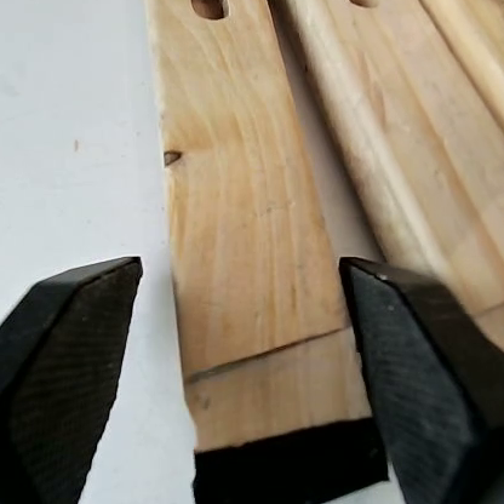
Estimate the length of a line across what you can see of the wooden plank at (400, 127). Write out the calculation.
Physical span ~ 4.1 cm
Opposite edges: (346, 162), (470, 83)
Span in the image = sqrt((470 - 346)**2 + (162 - 83)**2) = 147 px
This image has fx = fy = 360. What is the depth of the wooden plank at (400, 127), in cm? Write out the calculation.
Distance from the camera = focal length * physical span / span in the image = 360 * 4.1 / 147 = 10.0 cm
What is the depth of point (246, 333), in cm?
8.2
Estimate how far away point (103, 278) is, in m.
0.080
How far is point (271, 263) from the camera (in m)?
0.088
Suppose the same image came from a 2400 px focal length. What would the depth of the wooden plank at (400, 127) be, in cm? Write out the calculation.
Distance from the camera = focal length * physical span / span in the image = 2400 * 4.1 / 147 = 66.9 cm
